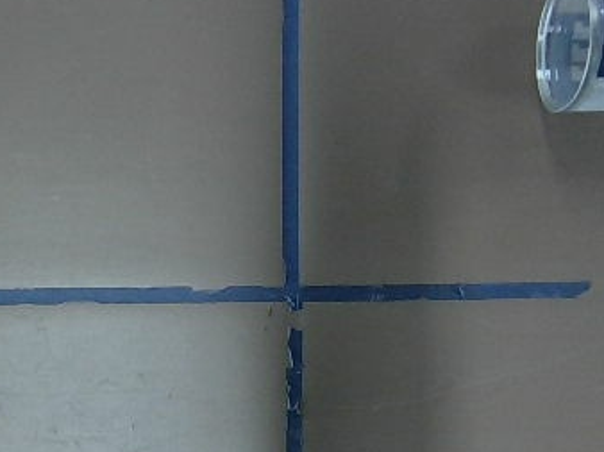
Distance of pixel x=68, y=70 from the lens in cm? Number only. 49.7
Estimate how far from the lens pixel x=485, y=367 is. I need it in cm. Number only. 53.2
What distance is pixel x=342, y=61 from the camera at in cm? Number only. 51.4
Looking at this photo, what's the depth of pixel x=347, y=195 in cm? Number only. 51.8
